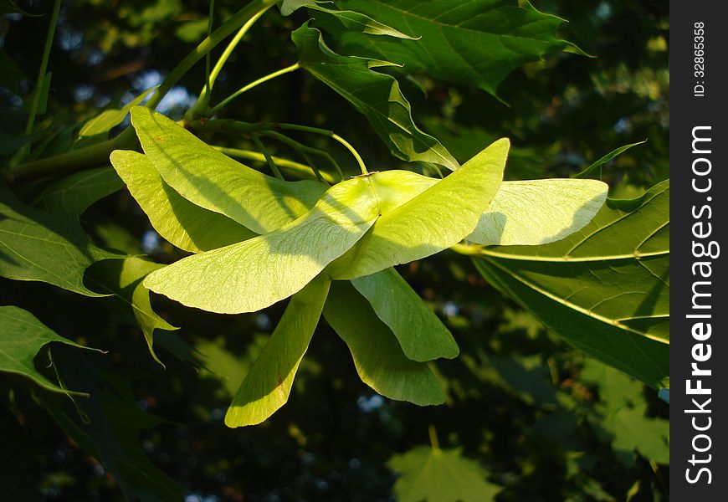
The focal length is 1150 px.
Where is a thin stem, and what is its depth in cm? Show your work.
Position in the image: (273, 131)
Edges: (192, 121), (358, 153)
Span in the image = √((358 - 192)² + (153 - 121)²) = 169 px
Real span ≈ 3.7 cm
Distance from the camera = focal length × real span / span in the image = 1150 × 3.7 / 169 = 25.2 cm
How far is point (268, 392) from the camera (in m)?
0.23
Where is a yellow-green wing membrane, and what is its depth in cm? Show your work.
Position in the image: (271, 256)
Edges: (171, 298), (376, 207)
Span in the image = √((376 - 171)² + (298 - 207)²) = 224 px
Real span ≈ 4.1 cm
Distance from the camera = focal length × real span / span in the image = 1150 × 4.1 / 224 = 21.0 cm
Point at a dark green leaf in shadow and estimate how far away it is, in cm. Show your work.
Position in the image: (601, 284)
Edges: (487, 248), (668, 308)
Span in the image = √((668 - 487)² + (308 - 248)²) = 191 px
Real span ≈ 4.8 cm
Distance from the camera = focal length × real span / span in the image = 1150 × 4.8 / 191 = 28.9 cm
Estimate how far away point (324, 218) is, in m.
0.22
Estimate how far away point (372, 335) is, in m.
0.23
